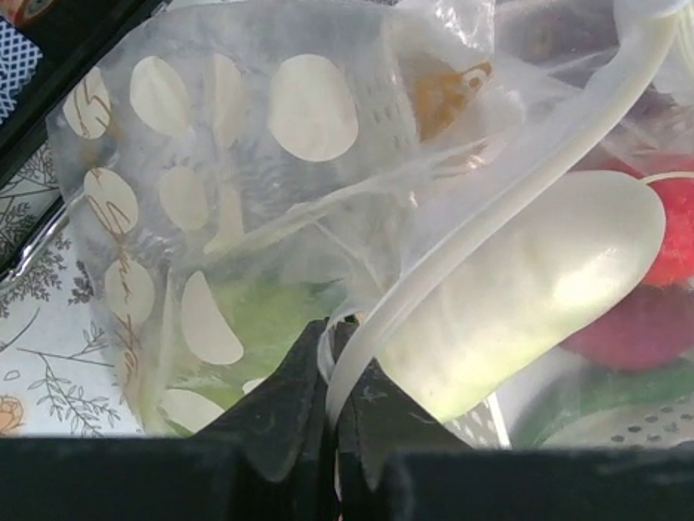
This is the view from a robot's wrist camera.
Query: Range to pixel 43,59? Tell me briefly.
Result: In this image, the depth of pixel 43,59 is roughly 11.0 in.
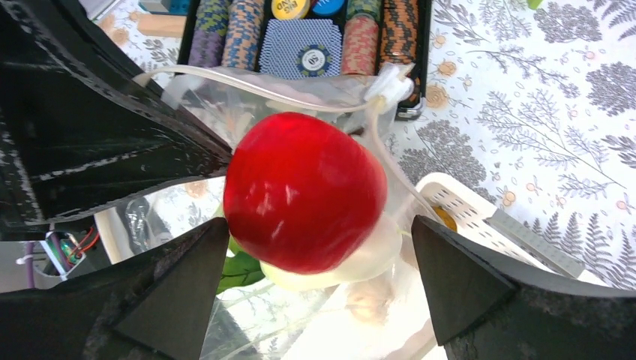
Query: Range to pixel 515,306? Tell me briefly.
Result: In this image, the depth of pixel 515,306 is roughly 2.7 in.
